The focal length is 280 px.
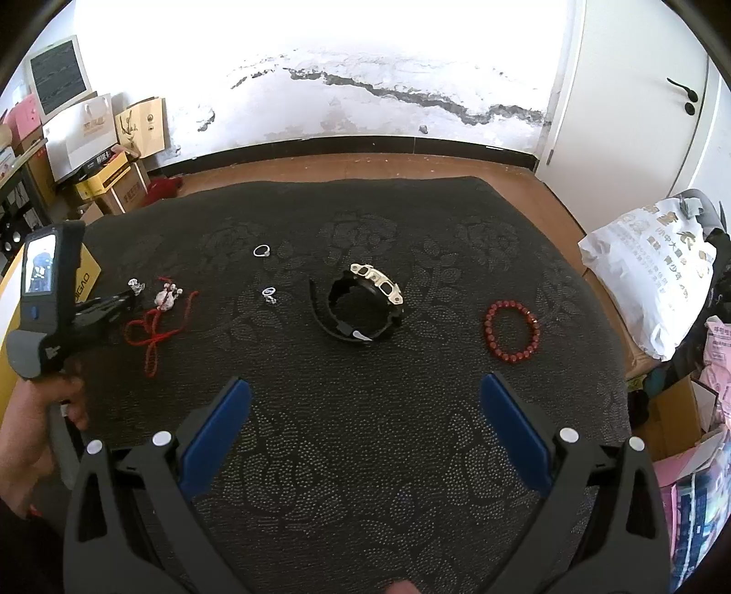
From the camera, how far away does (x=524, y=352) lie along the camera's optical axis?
0.220m

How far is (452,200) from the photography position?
36.6 centimetres

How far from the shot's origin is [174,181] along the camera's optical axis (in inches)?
46.71

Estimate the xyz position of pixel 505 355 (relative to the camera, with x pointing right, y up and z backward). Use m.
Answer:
(0.119, -0.048, -0.218)

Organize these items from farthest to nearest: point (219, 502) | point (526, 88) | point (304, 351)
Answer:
point (526, 88) > point (304, 351) > point (219, 502)

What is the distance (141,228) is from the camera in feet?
1.111

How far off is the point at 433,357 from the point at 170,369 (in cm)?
23.8

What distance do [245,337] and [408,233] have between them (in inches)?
8.25

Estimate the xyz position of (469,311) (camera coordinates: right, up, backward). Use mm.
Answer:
(97, -11, -252)

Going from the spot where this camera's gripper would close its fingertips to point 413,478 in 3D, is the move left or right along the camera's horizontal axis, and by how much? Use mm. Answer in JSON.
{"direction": "right", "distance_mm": 31}

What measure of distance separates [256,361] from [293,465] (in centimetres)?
9.2

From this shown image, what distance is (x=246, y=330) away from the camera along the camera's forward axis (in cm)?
23.6

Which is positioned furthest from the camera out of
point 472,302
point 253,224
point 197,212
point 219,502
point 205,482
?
point 197,212

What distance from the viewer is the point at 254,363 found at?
0.217m

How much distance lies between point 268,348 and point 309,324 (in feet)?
0.140

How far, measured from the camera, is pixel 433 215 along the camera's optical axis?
34.2 centimetres

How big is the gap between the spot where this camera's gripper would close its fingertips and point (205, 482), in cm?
8.7

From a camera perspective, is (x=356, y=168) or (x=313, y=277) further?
(x=356, y=168)

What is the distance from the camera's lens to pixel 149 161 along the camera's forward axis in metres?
1.208

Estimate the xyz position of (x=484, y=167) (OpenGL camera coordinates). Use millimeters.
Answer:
(671, 752, -1371)

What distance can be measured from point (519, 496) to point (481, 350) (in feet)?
0.432

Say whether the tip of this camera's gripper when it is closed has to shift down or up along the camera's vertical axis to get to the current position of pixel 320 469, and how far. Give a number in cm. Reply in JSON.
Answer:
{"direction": "down", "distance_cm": 8.2}

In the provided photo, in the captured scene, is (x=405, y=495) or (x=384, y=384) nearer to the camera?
(x=405, y=495)

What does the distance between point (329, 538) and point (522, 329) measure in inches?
9.55

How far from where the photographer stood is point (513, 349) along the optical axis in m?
0.227

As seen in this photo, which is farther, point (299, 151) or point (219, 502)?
point (299, 151)

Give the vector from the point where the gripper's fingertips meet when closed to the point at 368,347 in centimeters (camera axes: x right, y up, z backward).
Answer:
(0.0, -0.3, -10.0)
